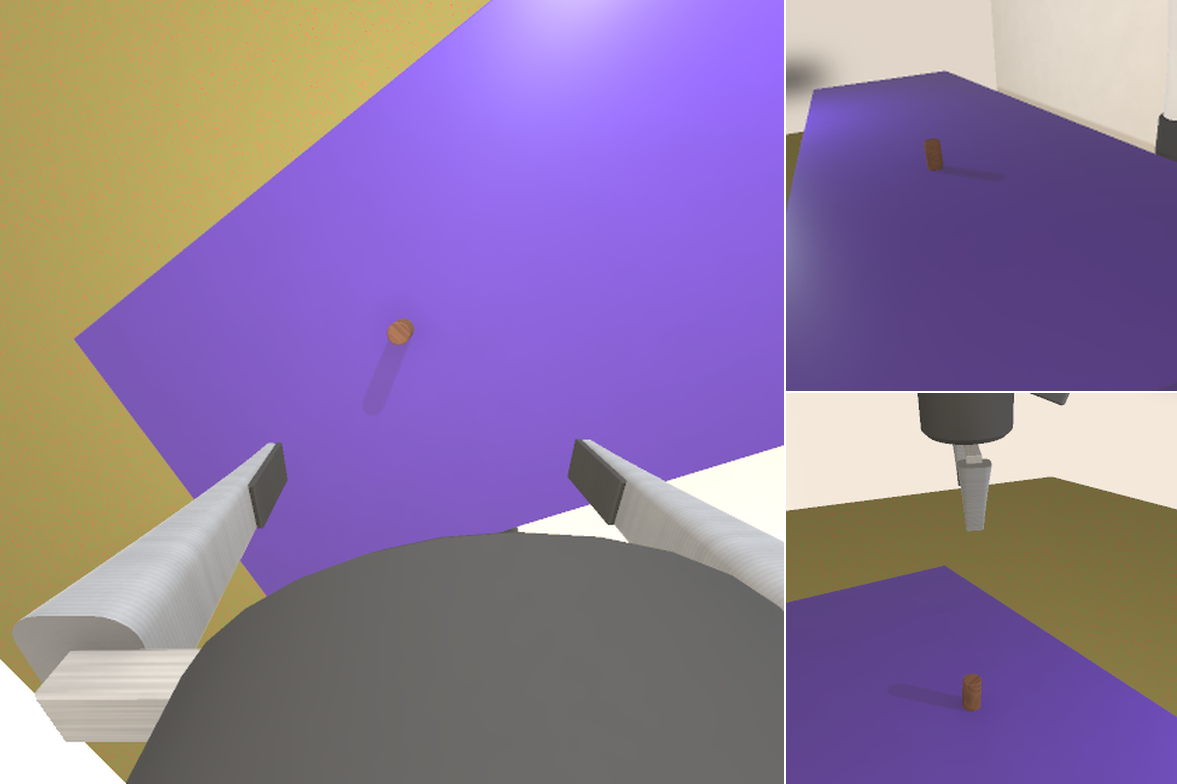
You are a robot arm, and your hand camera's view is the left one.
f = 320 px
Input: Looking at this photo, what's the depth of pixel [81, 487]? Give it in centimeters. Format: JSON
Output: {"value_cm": 189.1}
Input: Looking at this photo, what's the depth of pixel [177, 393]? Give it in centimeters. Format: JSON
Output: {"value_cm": 44.2}
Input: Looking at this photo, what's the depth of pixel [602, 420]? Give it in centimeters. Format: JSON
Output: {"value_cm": 35.7}
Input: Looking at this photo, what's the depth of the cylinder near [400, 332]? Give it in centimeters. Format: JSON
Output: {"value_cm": 32.2}
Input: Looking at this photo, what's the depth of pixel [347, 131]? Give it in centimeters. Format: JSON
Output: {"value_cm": 31.4}
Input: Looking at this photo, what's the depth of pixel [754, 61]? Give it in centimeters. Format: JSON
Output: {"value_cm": 25.4}
